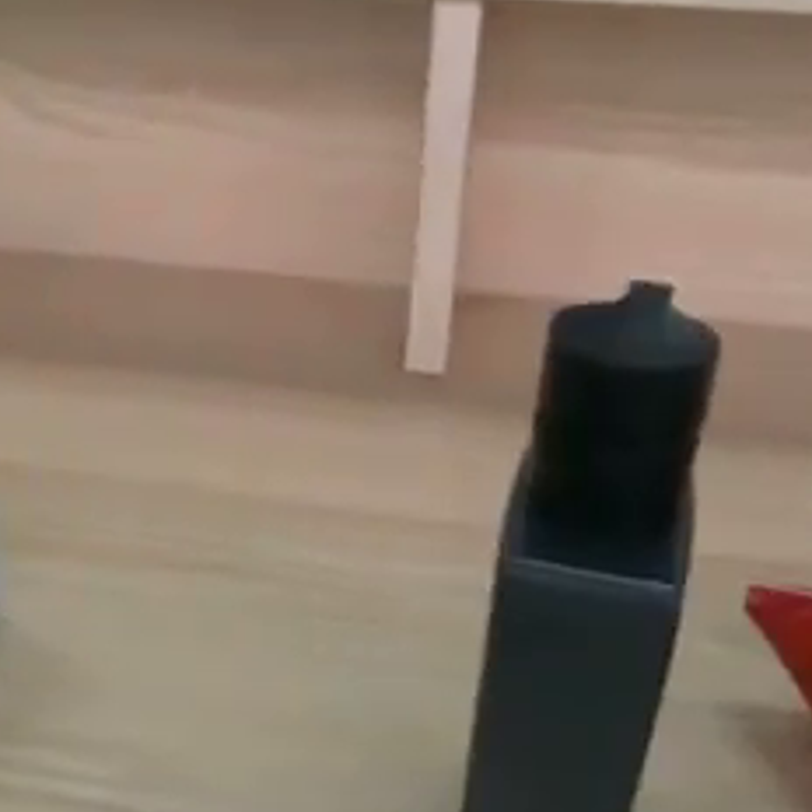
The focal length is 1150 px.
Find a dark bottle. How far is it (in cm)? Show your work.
Pixel: (582, 726)
Opposite edges: (493, 601), (676, 630)
Span in the image = √((676 - 493)² + (630 - 601)²) = 185 px
True span ≈ 3.2 cm
Distance = focal length · true span / span in the image = 1150 · 3.2 / 185 = 19.9 cm
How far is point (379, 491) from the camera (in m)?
0.431
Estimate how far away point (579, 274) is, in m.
0.576
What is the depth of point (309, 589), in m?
0.378
